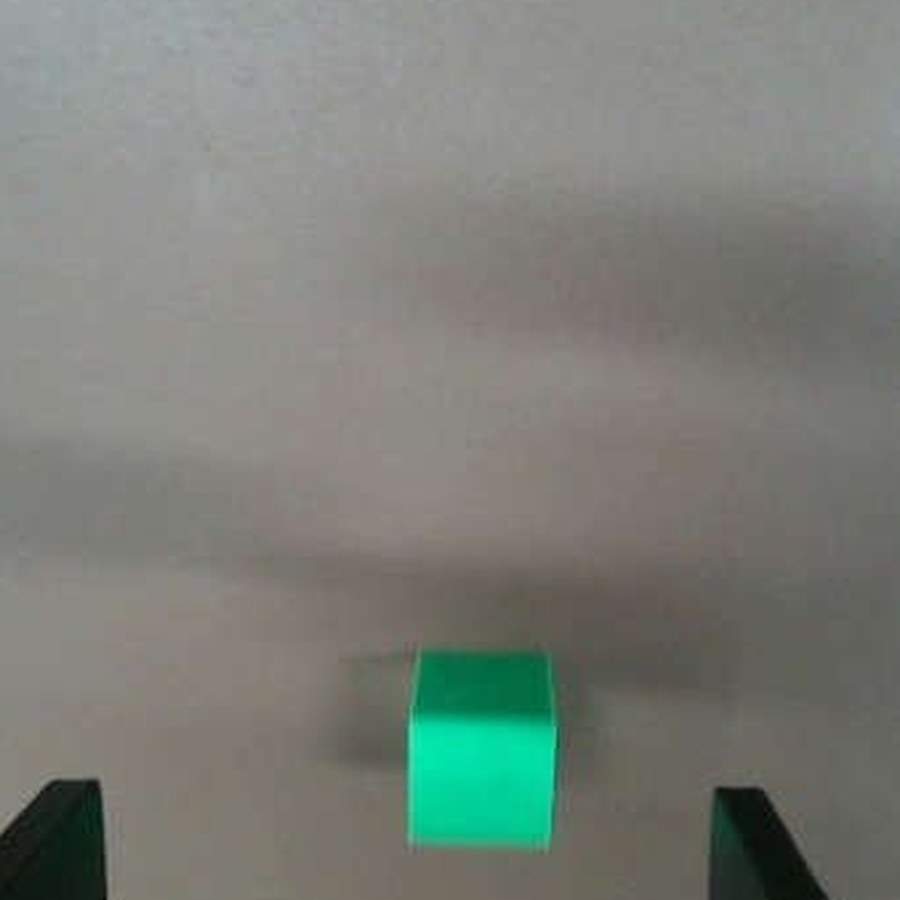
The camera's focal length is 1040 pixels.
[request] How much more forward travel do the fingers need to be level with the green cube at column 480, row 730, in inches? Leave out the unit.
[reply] 2.3
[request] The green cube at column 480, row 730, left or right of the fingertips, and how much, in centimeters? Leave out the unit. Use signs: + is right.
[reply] 1.2
